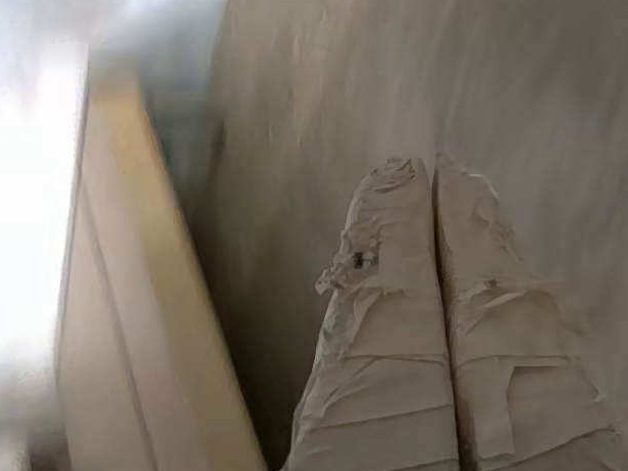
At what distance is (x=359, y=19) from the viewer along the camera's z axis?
0.418 metres

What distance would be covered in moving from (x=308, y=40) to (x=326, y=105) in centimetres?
4.9

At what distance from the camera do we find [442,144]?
14.95 inches

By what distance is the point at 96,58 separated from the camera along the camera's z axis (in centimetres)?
58.0

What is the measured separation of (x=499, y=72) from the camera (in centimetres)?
32.3

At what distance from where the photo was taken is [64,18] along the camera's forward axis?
1.745 ft

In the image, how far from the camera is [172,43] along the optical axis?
23.35 inches

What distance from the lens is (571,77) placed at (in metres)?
0.284

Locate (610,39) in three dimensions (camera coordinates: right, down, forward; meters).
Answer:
(0.123, -0.081, 0.261)

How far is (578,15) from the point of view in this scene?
0.271m

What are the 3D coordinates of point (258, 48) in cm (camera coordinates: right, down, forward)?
(-4.5, -15.5, 55.1)

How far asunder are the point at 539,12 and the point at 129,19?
373 millimetres

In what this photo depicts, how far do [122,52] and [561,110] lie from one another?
1.356 feet

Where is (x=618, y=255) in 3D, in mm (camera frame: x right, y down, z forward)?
(140, 9, 291)

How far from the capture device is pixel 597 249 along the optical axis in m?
0.301
